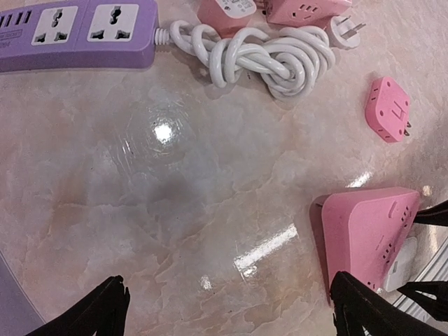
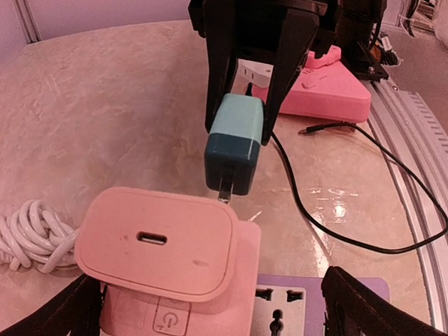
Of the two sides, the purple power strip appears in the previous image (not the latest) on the left.
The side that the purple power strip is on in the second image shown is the right.
